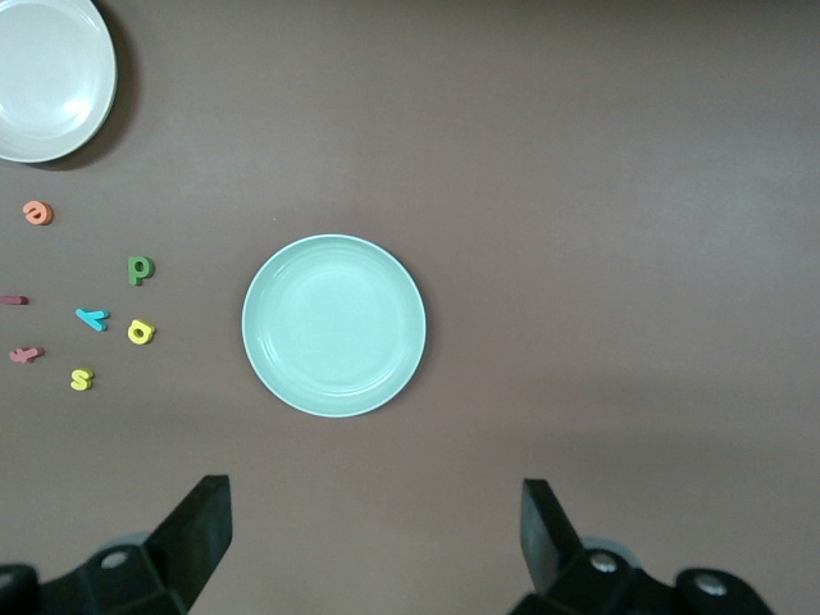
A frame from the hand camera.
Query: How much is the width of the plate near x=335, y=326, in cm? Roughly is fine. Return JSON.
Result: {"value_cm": 20}
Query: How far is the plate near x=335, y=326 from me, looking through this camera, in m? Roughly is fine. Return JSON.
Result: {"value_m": 0.55}
